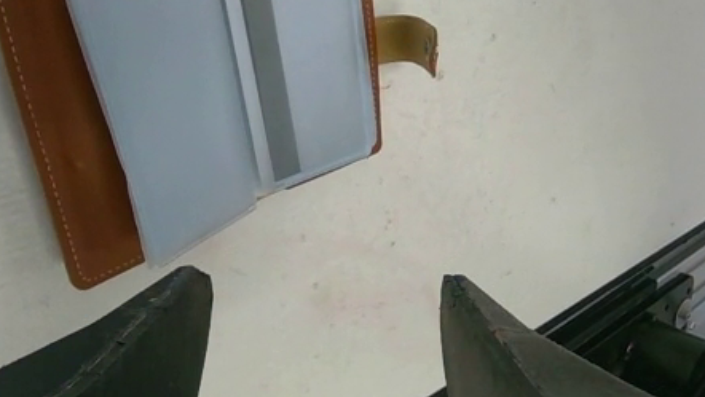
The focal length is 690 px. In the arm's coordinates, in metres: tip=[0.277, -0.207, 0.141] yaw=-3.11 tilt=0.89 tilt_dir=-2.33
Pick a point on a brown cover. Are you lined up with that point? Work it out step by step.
Brown cover: at (83, 182)
Spot straight below the gripper: (101, 173)
Gap right in the image ≈ -0.006 m
Gap up in the image ≈ -0.003 m
Image right, in the arm's axes = (cos(yaw), sin(yaw)) = (cos(-3.11), sin(-3.11)) = (-1.000, -0.032)
Image up, in the arm's axes = (-sin(yaw), cos(yaw)) = (0.032, -1.000)
Move = gap right · image right + gap up · image up = -0.006 · (-1.000, -0.032) + (-0.003) · (0.032, -1.000) = (0.006, 0.003) m
Goal = tip + move = (0.277, -0.207) + (0.006, 0.003) = (0.283, -0.204) m
Distance to move = √(0.006² + 0.003²) = 0.007 m
Lined up (within 0.02 m)? 0.007 < 0.02, so yes
